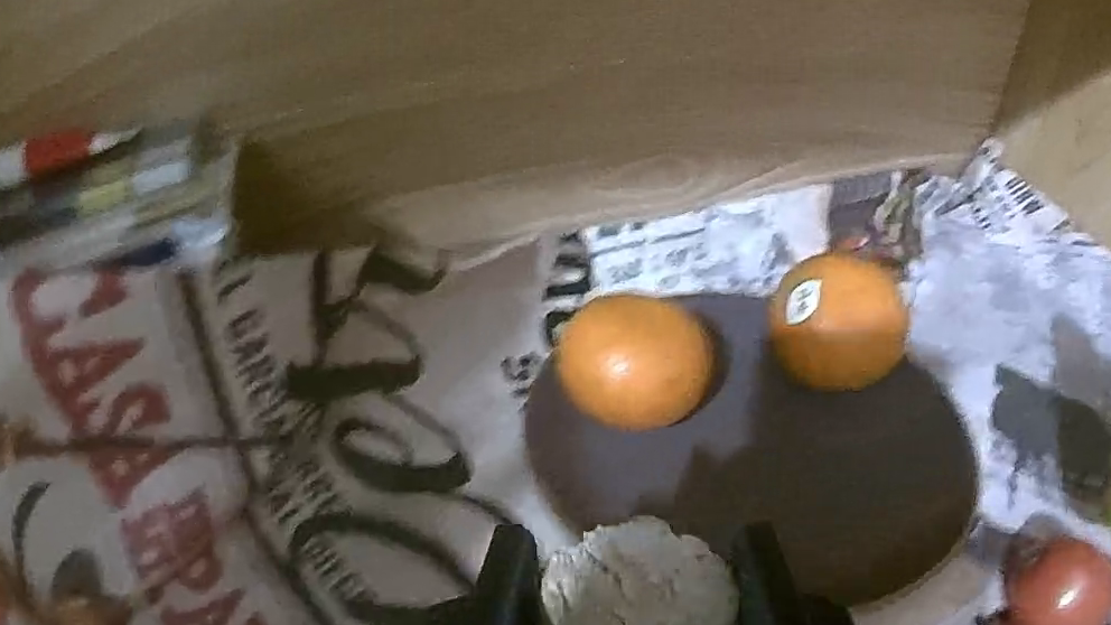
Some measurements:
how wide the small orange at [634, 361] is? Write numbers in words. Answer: six centimetres
